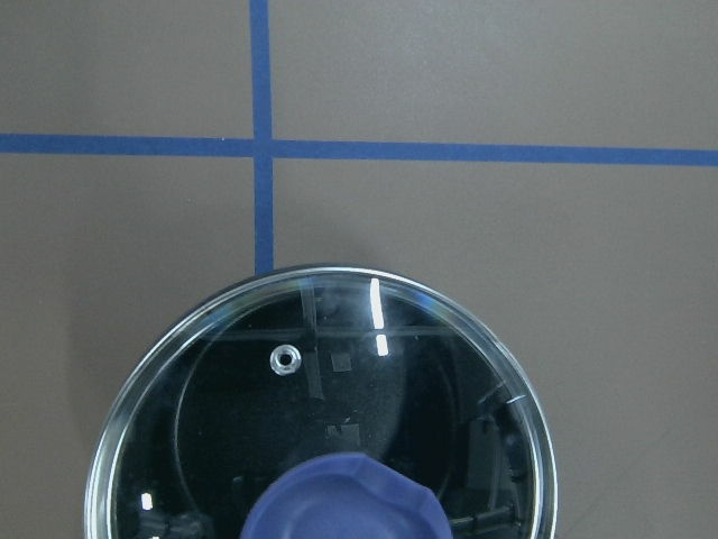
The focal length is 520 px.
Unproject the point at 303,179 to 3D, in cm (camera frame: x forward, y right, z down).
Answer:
(28.8, -3.1, -5.1)

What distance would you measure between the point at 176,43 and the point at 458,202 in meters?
0.18

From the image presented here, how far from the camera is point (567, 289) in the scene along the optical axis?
12.13 inches

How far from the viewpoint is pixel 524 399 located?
0.767 feet

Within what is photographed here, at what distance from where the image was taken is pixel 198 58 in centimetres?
28.2

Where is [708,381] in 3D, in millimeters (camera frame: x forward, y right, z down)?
(319, 215, 67)

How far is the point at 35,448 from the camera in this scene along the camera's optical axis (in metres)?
0.27

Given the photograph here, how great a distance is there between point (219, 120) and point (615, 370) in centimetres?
27.0

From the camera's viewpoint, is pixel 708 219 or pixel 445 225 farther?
pixel 708 219

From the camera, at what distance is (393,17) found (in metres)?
0.30

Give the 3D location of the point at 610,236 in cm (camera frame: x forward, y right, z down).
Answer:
(31.3, 15.1, -2.1)

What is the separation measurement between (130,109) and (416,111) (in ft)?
0.51

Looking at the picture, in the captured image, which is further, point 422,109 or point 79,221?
point 422,109

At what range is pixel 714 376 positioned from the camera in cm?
32.0

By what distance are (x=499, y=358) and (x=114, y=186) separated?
0.21 m

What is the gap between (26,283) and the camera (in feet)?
0.88

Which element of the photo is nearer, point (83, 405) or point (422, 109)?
point (83, 405)

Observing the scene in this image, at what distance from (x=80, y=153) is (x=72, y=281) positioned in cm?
6.7

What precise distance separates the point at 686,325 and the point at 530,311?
0.333 ft

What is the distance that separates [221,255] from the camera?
0.28 meters

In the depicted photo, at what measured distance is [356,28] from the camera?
0.966 feet
